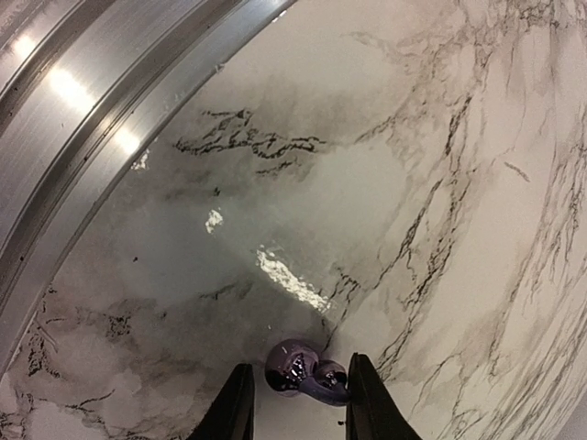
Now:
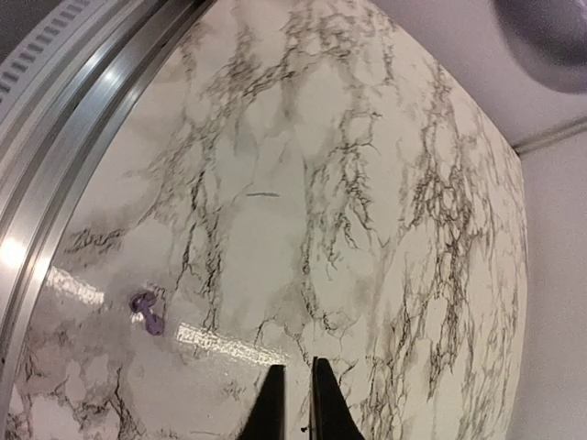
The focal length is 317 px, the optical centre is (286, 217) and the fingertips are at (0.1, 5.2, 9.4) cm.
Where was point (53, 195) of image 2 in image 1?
[185, 16]
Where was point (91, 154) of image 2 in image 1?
out of view
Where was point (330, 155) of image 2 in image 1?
[572, 151]
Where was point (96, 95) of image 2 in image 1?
out of view
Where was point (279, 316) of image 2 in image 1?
[465, 352]
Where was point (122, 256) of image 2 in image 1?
[306, 196]
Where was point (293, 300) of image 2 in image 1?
[486, 333]
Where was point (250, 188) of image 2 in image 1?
[510, 155]
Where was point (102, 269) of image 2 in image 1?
[254, 209]
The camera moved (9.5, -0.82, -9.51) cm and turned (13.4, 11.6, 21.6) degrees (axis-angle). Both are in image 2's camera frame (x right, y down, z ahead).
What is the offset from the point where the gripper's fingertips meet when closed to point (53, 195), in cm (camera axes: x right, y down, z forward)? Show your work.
Same point in image 1: (185, 16)
Lens distortion: too large to triangulate
Depth: about 17.0 cm
Right of the camera: about -15.4 cm
Down from the camera: about -1.5 cm
From the fingertips = (right, down, depth) - fingertips = (-15.4, -1.5, 17.0) - (0.1, 5.2, 9.4) = (-15.5, -6.7, 7.6) cm
Between the fingers? no
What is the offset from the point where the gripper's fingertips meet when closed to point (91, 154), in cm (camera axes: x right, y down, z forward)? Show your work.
Same point in image 1: out of view, so can't triangulate
Depth: about 18.8 cm
Right of the camera: about -13.5 cm
Down from the camera: about -4.4 cm
From the fingertips = (right, down, depth) - fingertips = (-13.5, -4.4, 18.8) - (0.1, 5.2, 9.4) = (-13.6, -9.6, 9.4) cm
Between the fingers? no
